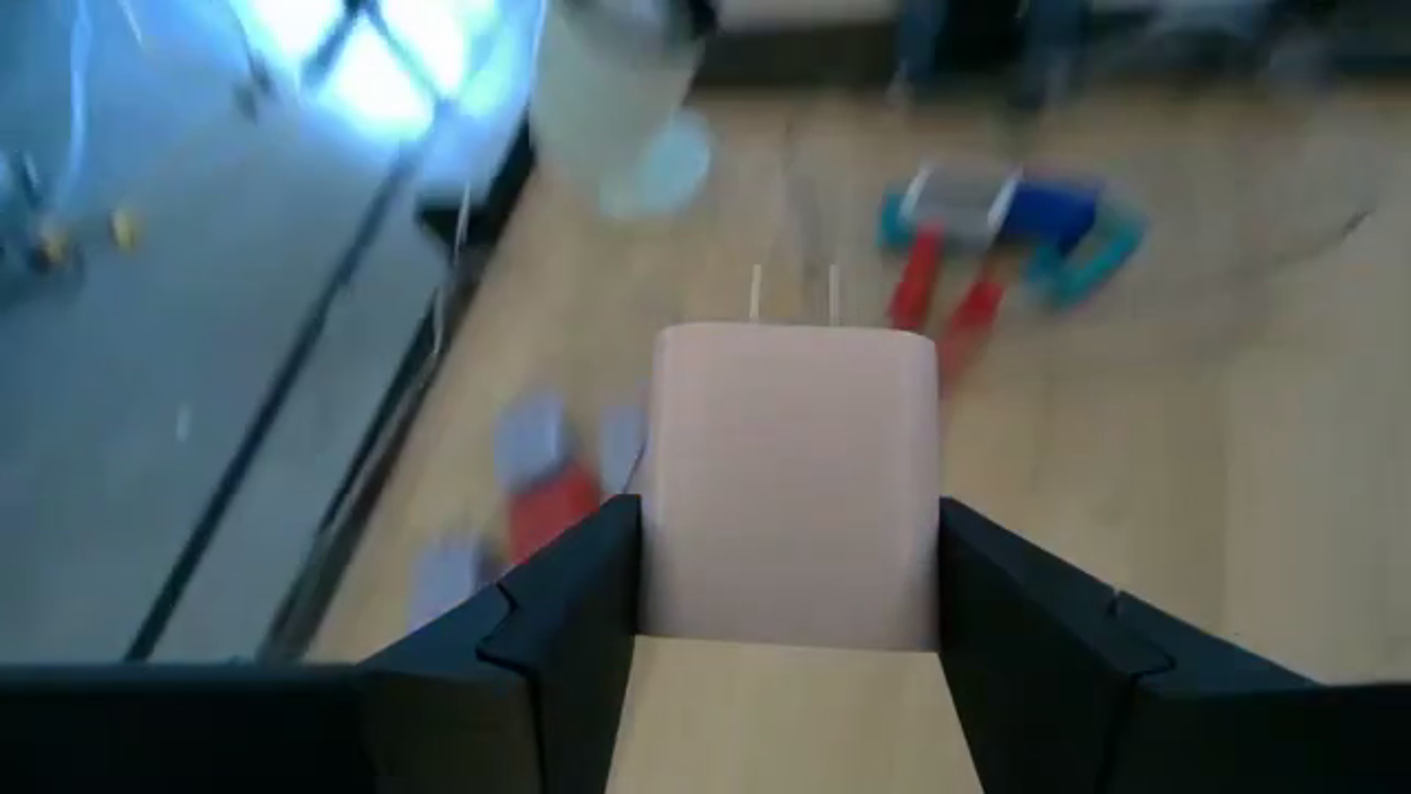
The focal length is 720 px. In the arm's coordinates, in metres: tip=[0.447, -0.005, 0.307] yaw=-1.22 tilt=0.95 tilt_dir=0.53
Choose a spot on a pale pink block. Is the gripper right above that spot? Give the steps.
Pale pink block: pixel (785, 477)
Spot straight below the gripper: (777, 528)
Gap right in the image ≈ 0.004 m
Gap up in the image ≈ 0.002 m
Image right, in the arm's axes = (cos(yaw), sin(yaw)) = (cos(-1.22), sin(-1.22)) = (0.344, -0.939)
Image up, in the arm's axes = (-sin(yaw), cos(yaw)) = (0.939, 0.344)
Move = gap right × image right + gap up × image up = 0.004 × (0.344, -0.939) + 0.002 × (0.939, 0.344) = (0.003, -0.003) m
Goal = tip + move = (0.447, -0.005) + (0.003, -0.003) = (0.450, -0.008) m
Distance to move = √(0.003² + (-0.003)²) = 0.004 m
Lined up (within 0.02 m)? 0.004 < 0.02, so yes
